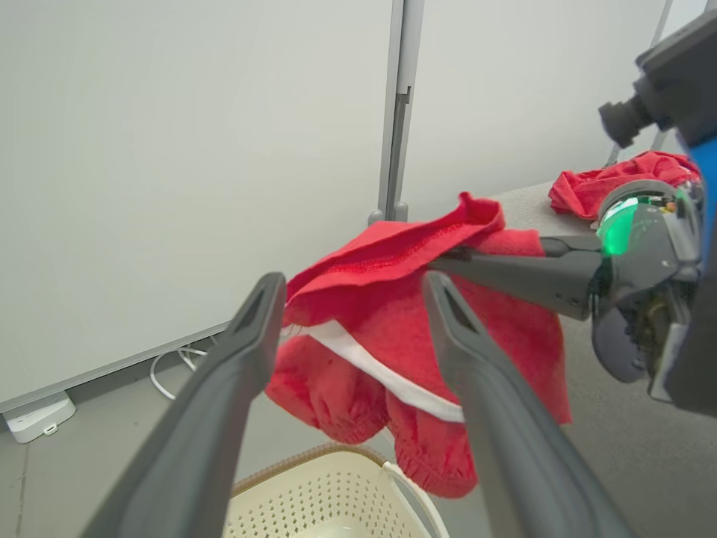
Depth-wise, of the spot at pixel (649, 137) and the spot at pixel (462, 42), the nearer is the spot at pixel (462, 42).
The actual distance between the spot at pixel (462, 42) and the spot at pixel (586, 374) is close to 67.1 cm.
Straight-line distance, the spot at pixel (649, 137) to the spot at pixel (481, 152): 80.1 cm.
The vector from the spot at pixel (173, 278) to the spot at pixel (709, 131) has a length of 67.6 cm.
The estimated depth of the spot at pixel (173, 278) from the camera is 62.6 cm.
In camera coordinates, the spot at pixel (586, 374) has a depth of 40.3 cm.
The distance between the camera and the spot at pixel (481, 152) comes out to 91.7 cm.
Looking through the camera, the spot at pixel (519, 342) is about 16.7 cm away.
